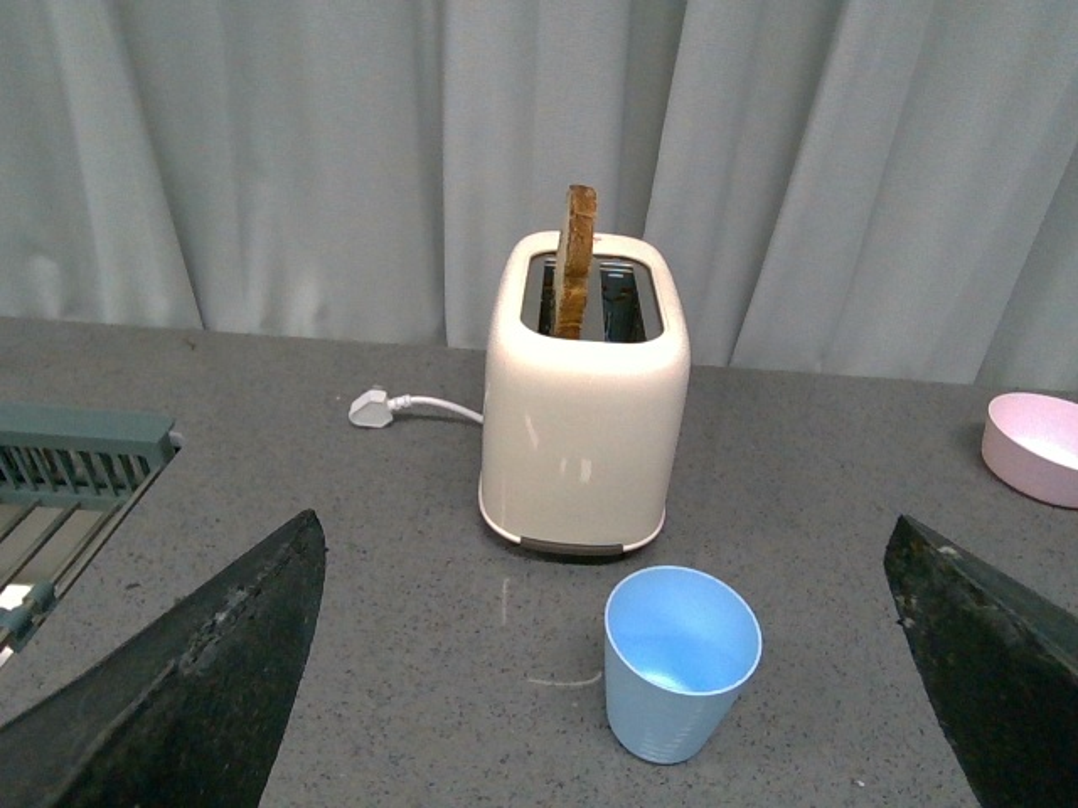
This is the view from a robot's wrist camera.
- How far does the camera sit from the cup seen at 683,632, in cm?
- I'd say 38.3 centimeters.
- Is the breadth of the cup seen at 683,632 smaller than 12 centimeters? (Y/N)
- Y.
